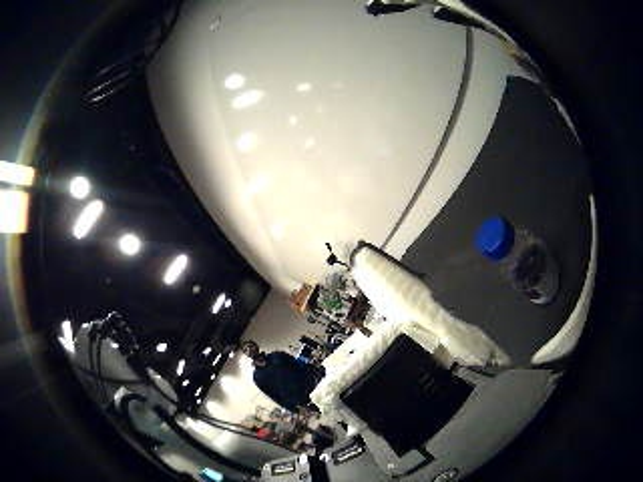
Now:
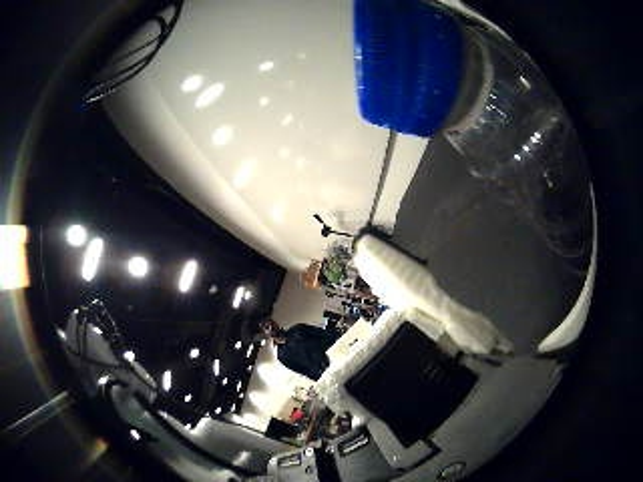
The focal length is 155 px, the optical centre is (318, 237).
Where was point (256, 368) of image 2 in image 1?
[219, 378]
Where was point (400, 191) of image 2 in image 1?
[410, 239]
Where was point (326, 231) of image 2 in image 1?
[331, 260]
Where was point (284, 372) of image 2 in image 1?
[250, 390]
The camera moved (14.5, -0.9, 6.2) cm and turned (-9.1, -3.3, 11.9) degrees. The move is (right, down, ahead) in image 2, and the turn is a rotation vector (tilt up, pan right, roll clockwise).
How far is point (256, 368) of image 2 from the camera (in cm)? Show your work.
In image 1: (219, 378)
Lens distortion: too large to triangulate
Estimated depth ≈ 510.1 cm
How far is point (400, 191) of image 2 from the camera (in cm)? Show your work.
In image 1: (410, 239)
Lens distortion: too large to triangulate
Estimated depth ≈ 78.1 cm
